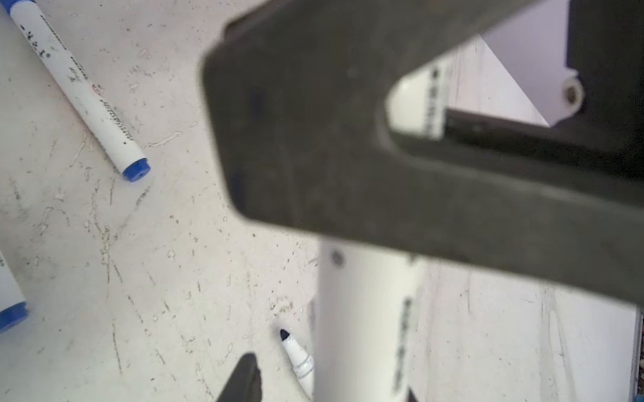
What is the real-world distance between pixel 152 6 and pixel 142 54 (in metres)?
0.038

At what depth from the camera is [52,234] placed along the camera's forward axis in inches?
7.29

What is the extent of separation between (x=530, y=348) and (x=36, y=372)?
12.84 inches

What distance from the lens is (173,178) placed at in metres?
0.222

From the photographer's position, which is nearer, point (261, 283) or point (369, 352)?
point (369, 352)

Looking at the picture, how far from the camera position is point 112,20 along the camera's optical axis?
23.1 cm

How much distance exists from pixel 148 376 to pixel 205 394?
0.028 m

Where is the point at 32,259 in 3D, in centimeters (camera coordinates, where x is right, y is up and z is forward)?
(-12.7, -2.3, 17.9)

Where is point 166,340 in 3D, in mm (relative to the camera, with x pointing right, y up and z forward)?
(-74, -60, 197)

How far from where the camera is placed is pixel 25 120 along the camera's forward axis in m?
0.192

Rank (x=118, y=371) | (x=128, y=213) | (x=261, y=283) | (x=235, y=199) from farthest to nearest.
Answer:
(x=261, y=283), (x=128, y=213), (x=118, y=371), (x=235, y=199)

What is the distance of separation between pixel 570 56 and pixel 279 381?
198 mm

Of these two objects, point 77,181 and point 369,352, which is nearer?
point 369,352

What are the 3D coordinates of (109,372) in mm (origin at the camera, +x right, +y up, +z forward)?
(-92, -68, 183)

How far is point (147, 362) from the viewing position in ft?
0.626

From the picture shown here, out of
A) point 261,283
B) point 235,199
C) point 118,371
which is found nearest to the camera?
point 235,199

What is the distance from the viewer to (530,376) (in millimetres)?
321

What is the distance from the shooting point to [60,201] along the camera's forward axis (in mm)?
190

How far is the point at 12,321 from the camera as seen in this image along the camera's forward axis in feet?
0.530

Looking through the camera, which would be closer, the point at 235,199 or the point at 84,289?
the point at 235,199

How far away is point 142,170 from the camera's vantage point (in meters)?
0.205

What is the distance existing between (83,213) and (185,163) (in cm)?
5.7

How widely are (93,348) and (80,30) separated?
0.523 feet
